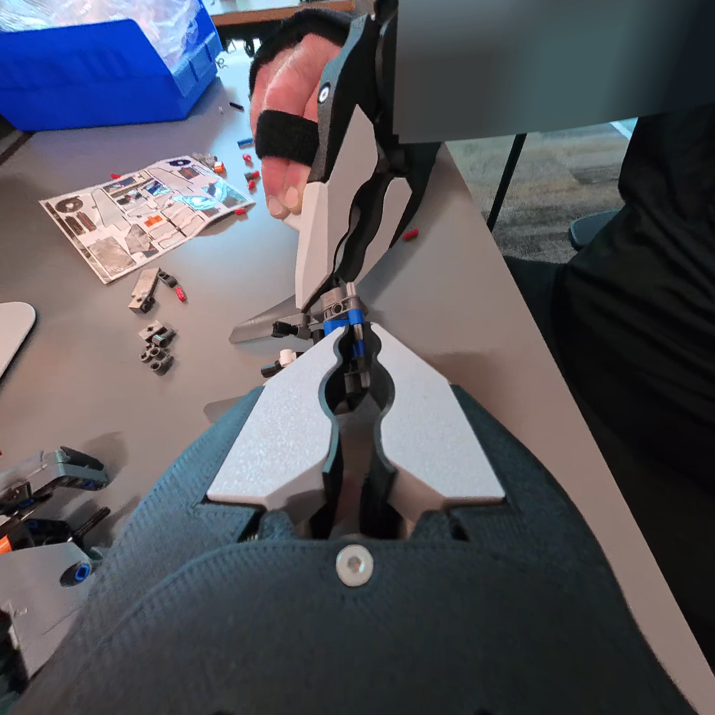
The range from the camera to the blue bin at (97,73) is 388 millimetres.
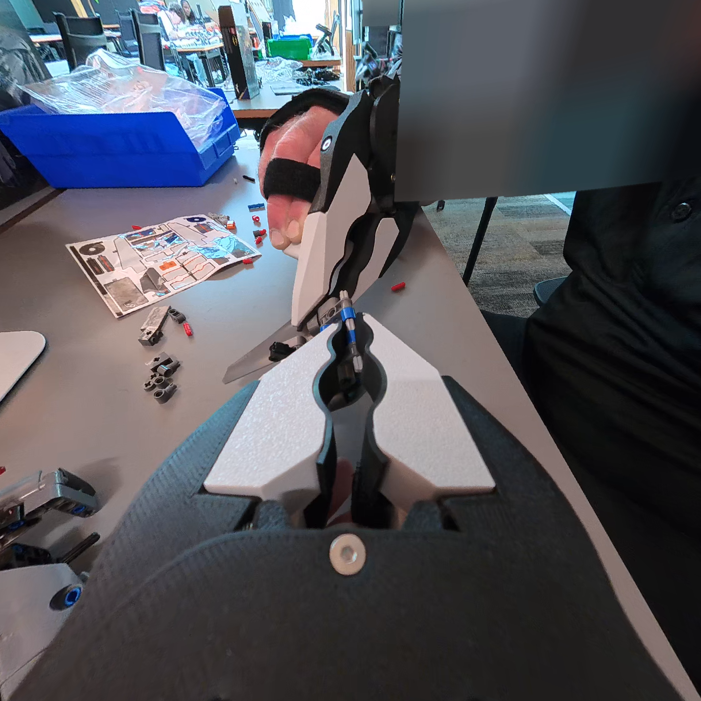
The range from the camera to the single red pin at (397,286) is 294 millimetres.
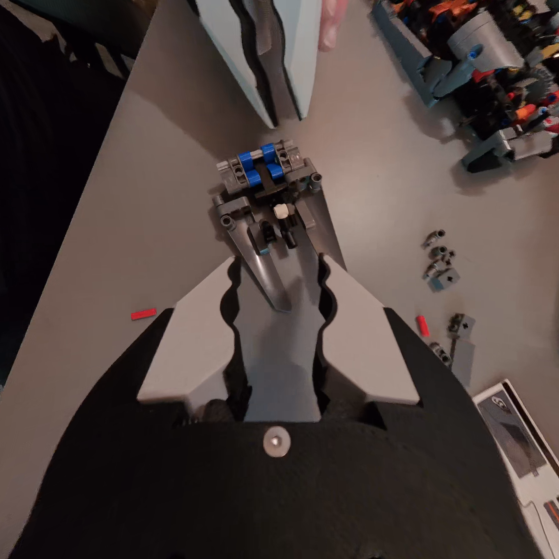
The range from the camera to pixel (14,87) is 210 millimetres.
